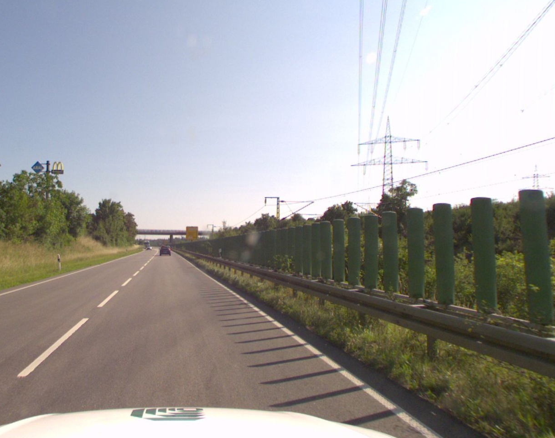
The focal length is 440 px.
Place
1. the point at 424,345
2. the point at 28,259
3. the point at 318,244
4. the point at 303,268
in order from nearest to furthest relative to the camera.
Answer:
the point at 424,345 < the point at 318,244 < the point at 303,268 < the point at 28,259

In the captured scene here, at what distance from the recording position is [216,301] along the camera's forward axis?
1199 centimetres

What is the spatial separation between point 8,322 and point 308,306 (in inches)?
257

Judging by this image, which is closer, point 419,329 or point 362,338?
point 419,329

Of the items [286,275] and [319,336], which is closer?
[319,336]

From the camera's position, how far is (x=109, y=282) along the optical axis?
18221 mm

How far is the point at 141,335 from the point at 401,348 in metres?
3.95

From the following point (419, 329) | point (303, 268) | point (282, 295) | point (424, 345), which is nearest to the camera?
point (419, 329)

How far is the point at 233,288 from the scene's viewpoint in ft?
51.6

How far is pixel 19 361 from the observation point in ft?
17.1

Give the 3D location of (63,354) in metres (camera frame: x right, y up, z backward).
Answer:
(-3.00, -1.89, -5.65)

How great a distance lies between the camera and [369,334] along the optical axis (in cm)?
717

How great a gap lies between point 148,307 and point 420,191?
6425 centimetres

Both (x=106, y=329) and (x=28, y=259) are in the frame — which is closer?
(x=106, y=329)

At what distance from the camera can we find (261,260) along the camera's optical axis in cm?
1555

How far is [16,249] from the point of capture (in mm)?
28272

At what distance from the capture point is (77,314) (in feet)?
30.6

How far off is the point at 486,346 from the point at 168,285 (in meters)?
13.8

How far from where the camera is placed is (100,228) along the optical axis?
7401 centimetres

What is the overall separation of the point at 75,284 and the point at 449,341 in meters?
15.7

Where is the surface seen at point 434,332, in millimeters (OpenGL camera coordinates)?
(1637, -1249, -5477)

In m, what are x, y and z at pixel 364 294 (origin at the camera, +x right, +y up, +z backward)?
(1.36, -1.28, -8.17)

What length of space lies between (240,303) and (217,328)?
3.61m
